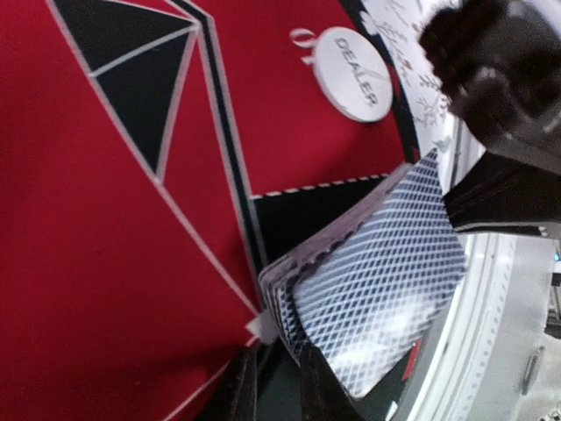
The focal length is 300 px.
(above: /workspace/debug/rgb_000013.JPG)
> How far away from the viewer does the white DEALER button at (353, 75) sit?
12.2 centimeters
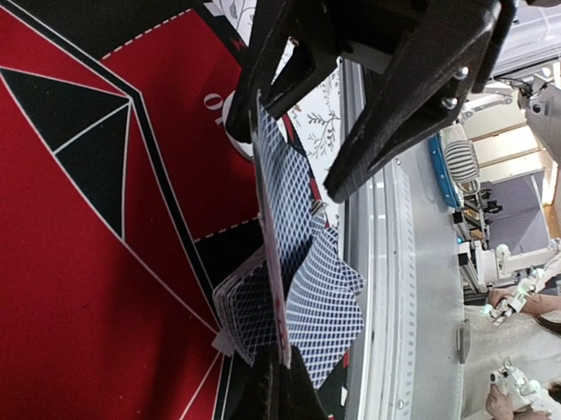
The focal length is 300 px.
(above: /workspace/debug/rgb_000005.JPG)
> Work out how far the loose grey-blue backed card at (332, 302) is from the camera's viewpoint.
13.2 centimeters
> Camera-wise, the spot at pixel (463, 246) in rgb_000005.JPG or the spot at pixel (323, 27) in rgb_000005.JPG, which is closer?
The spot at pixel (323, 27) in rgb_000005.JPG
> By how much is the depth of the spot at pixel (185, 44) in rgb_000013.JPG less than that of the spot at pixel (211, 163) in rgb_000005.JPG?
4.8 centimeters
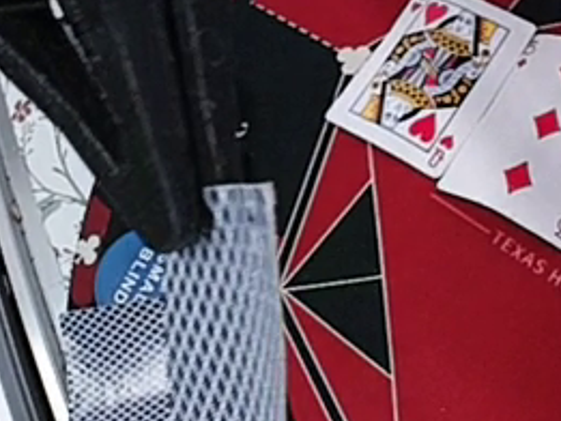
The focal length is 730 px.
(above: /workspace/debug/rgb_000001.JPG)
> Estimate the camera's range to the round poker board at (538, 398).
24.7 centimeters
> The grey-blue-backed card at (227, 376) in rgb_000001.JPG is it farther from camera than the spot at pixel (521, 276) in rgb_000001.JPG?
No
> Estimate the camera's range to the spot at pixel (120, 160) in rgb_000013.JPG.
7.7 centimeters
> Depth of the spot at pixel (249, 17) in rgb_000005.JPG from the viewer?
19.4 centimeters
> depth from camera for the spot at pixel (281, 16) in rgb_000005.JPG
9.3 centimeters
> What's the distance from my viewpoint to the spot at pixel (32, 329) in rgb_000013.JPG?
6.0 centimeters
